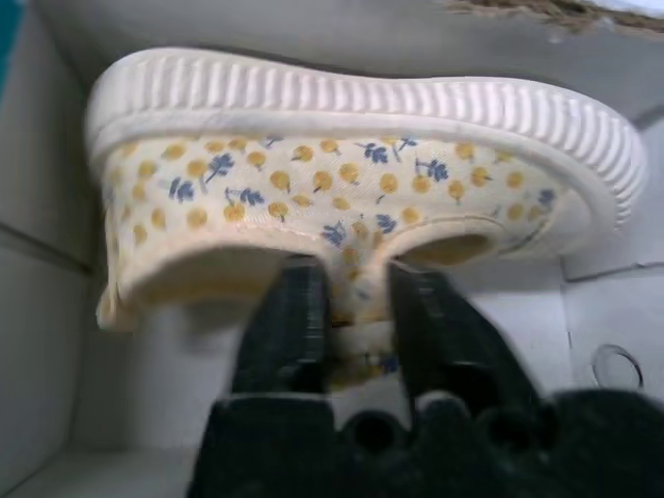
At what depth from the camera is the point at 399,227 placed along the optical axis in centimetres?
10.9

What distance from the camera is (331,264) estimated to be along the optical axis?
102 millimetres

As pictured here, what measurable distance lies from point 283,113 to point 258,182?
0.061 feet

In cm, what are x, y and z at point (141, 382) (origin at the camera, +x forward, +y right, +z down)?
(14.6, -6.6, 4.8)

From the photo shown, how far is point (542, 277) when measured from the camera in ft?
0.617

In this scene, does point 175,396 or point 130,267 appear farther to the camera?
point 175,396

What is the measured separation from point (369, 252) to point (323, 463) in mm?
62

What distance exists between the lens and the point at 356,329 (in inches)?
4.13

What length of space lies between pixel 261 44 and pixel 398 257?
0.237ft

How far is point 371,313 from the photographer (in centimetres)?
10.9

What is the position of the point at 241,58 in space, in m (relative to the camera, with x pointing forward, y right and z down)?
(0.104, -0.022, -0.048)

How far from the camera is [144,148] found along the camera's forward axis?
100 millimetres

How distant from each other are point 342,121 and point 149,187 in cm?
5.1

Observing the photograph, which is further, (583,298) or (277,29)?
(583,298)

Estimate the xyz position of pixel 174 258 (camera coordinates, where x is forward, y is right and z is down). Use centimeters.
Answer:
(9.5, -3.6, 0.2)

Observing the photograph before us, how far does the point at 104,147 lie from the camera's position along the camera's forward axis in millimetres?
101

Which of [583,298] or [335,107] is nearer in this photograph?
[335,107]

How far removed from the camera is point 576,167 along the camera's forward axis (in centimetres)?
11.8

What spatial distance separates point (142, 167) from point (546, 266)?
0.175 meters

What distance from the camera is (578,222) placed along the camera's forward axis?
0.446 ft

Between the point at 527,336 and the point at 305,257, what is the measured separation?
0.131 meters
